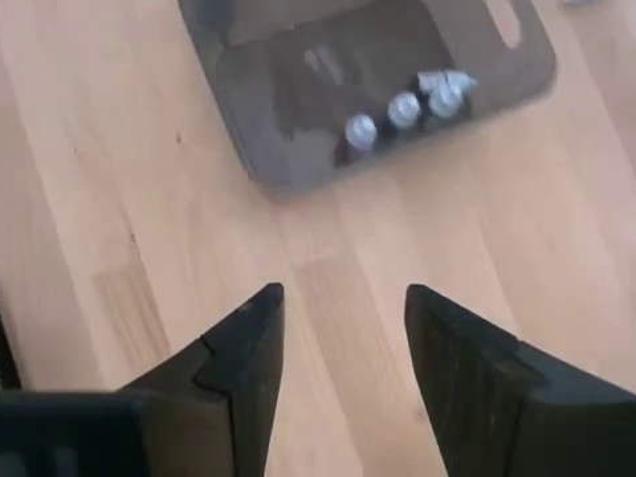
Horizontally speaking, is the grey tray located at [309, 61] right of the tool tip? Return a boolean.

false

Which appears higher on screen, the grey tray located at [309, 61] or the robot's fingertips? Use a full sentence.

The grey tray located at [309, 61] is higher in the picture.

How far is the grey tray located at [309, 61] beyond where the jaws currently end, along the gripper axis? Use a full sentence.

Depth-wise, along the approach, the grey tray located at [309, 61] lies in front of the fingers by 25.2 cm.

